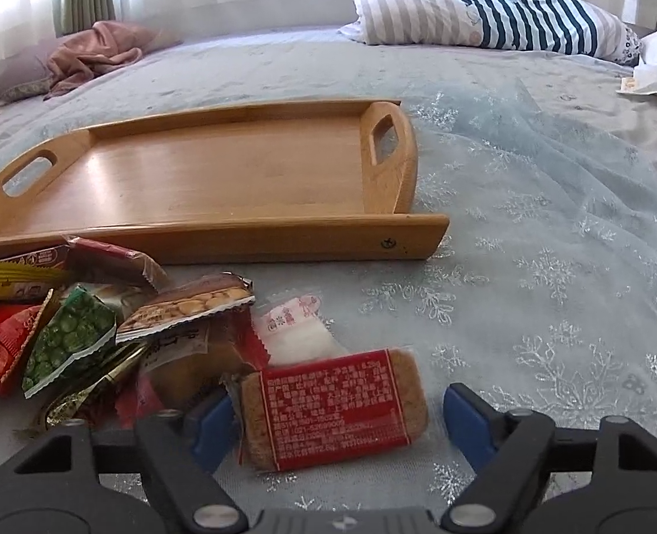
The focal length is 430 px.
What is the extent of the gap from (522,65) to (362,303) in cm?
86.9

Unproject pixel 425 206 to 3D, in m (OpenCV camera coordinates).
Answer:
(0.062, -0.039, 0.278)

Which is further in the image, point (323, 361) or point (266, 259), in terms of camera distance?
point (266, 259)

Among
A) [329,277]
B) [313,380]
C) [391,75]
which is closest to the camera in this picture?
[313,380]

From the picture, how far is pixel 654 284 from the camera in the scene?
0.645 feet

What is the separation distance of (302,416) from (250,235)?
4.40 inches

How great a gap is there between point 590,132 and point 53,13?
172.6 centimetres

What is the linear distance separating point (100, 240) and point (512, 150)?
0.319 m

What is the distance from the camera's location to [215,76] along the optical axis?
733 millimetres

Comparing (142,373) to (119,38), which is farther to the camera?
(119,38)

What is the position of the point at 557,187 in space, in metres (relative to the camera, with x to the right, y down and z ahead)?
(0.167, -0.060, 0.288)

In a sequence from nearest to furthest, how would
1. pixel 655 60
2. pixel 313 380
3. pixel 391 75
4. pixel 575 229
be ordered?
1. pixel 313 380
2. pixel 575 229
3. pixel 391 75
4. pixel 655 60

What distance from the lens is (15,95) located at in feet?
3.276

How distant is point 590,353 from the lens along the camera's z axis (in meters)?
0.166

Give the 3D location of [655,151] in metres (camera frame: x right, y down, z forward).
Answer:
(0.374, -0.139, 0.391)

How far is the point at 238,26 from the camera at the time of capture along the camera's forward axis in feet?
4.908

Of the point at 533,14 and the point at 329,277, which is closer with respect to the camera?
the point at 329,277

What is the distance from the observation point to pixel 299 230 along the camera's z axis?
0.734 feet

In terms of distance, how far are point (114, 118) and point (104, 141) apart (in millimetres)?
130

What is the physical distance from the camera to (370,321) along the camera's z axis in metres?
0.197

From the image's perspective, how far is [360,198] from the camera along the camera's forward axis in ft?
0.910

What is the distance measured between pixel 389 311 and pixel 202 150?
0.835 feet

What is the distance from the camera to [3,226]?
294 mm
